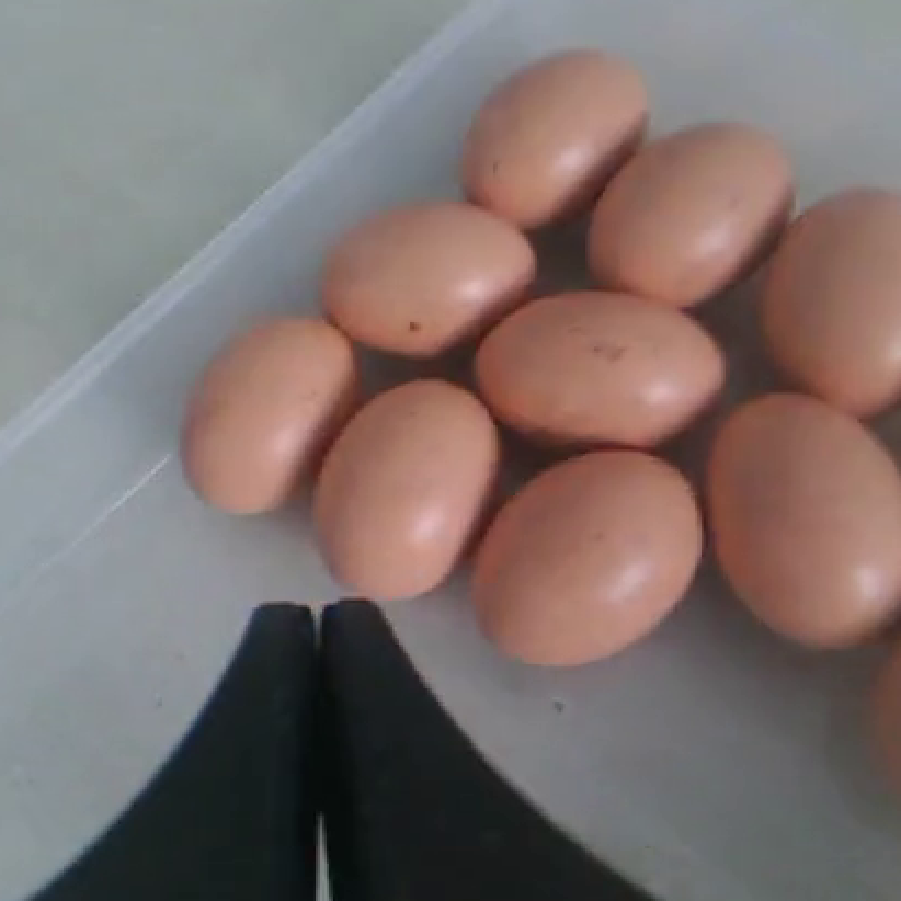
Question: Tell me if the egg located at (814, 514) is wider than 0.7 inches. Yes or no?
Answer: yes

